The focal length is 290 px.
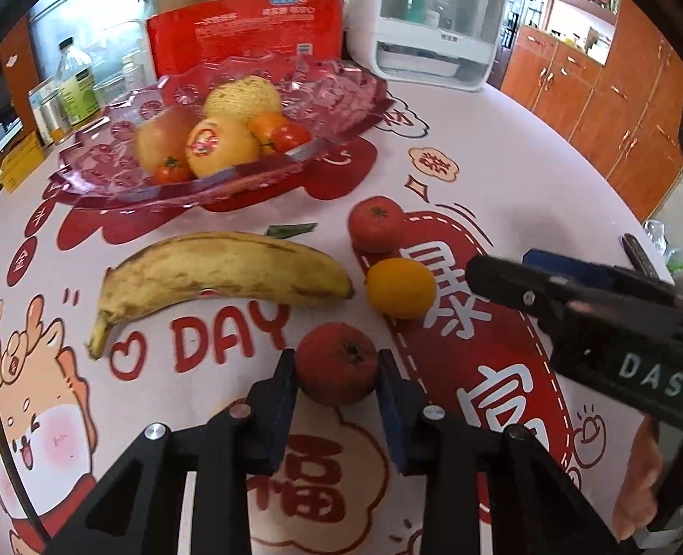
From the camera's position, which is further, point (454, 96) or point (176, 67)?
point (454, 96)

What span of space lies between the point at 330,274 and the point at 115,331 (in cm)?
13.7

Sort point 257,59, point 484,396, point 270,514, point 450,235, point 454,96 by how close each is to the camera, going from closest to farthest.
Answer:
1. point 270,514
2. point 484,396
3. point 450,235
4. point 257,59
5. point 454,96

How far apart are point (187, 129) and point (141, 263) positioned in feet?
0.394

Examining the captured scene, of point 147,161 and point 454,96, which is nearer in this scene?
point 147,161

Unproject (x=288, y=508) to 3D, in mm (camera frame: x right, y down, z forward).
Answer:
(-23, 104, 96)

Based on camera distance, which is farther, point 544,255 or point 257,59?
point 257,59

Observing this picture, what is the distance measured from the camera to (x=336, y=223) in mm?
192

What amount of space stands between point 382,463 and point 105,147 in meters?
0.313

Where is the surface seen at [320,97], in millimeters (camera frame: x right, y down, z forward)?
(-19, -176, 239)

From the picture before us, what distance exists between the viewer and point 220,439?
62 millimetres

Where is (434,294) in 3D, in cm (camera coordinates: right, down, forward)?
(4.8, 0.9, 14.2)

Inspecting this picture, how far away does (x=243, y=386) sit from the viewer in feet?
0.419

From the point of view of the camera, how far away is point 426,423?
7.3 centimetres

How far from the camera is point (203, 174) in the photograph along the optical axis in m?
0.169

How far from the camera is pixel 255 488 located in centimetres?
10.0

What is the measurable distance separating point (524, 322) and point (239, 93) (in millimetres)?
278

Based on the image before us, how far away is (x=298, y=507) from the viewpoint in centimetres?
9.7

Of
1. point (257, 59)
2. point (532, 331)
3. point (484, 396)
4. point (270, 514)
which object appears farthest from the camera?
point (257, 59)

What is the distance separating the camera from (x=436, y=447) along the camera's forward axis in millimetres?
66

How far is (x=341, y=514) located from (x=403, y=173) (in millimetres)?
246

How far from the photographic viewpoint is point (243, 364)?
0.134m

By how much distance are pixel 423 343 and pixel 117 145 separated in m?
0.301
